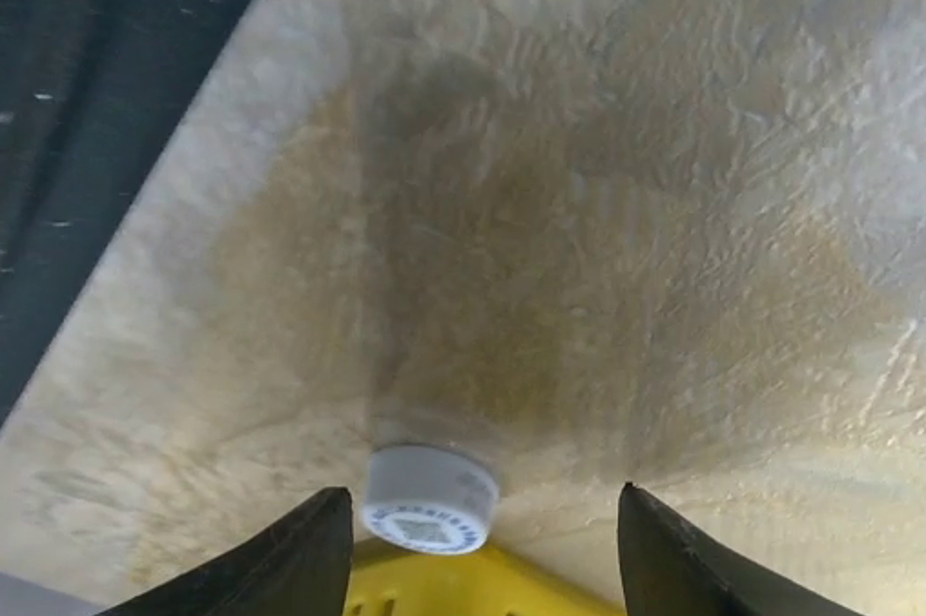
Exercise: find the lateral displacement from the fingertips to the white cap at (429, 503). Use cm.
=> left by 1.1 centimetres
